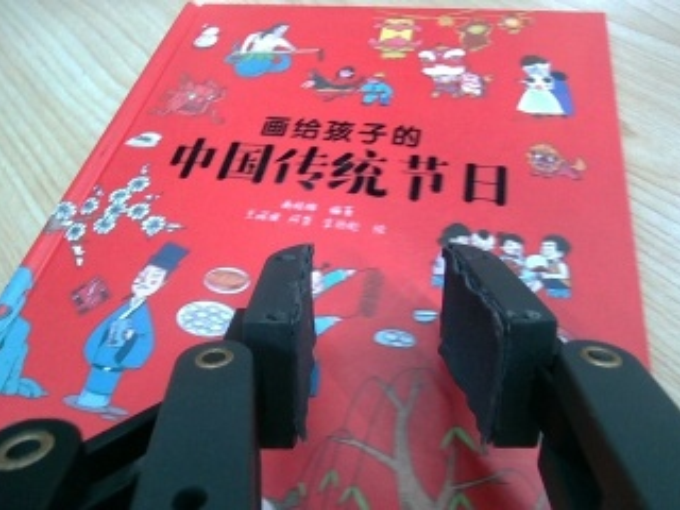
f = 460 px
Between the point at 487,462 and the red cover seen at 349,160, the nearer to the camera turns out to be the point at 487,462.
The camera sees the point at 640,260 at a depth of 132mm.
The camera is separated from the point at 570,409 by 60mm.
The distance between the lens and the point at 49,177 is 175mm.
